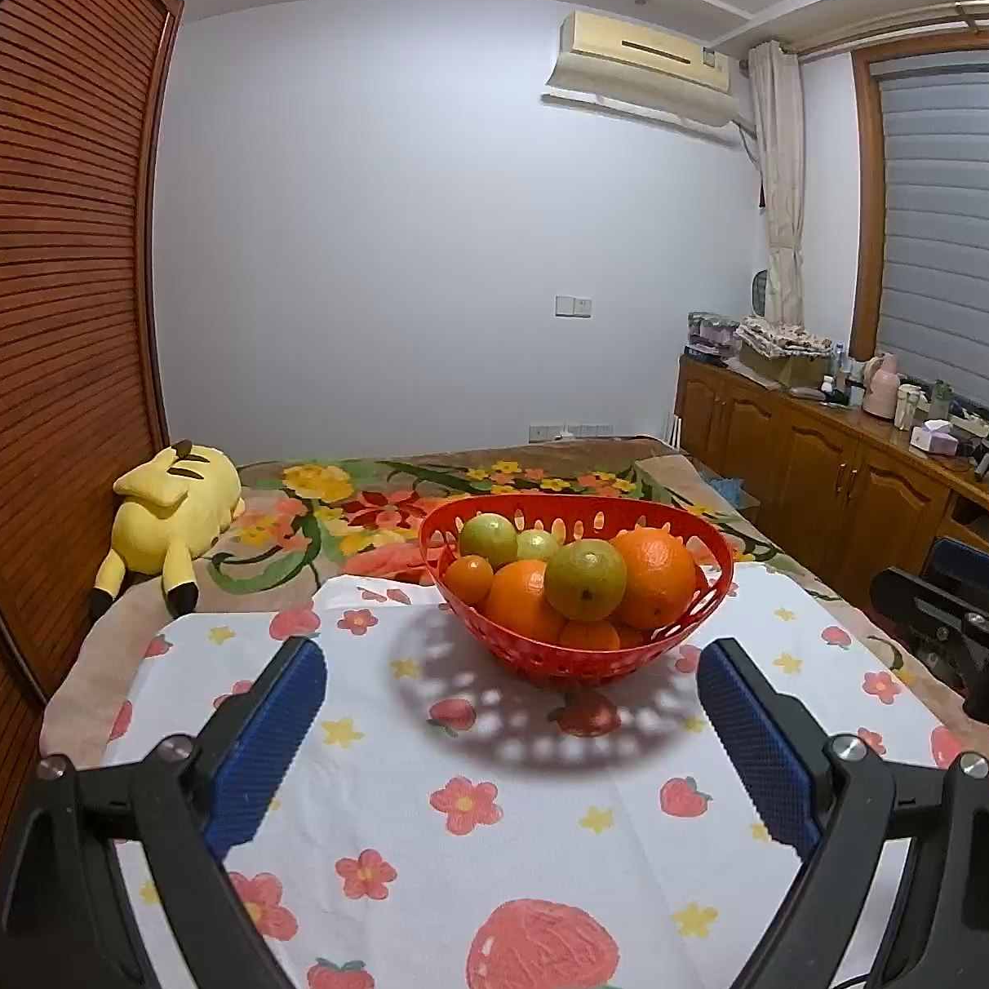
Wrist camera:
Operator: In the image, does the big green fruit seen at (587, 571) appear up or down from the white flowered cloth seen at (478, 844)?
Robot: up
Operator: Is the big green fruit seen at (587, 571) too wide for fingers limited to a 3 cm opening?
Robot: yes
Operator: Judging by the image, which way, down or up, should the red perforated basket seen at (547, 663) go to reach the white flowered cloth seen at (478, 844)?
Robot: down
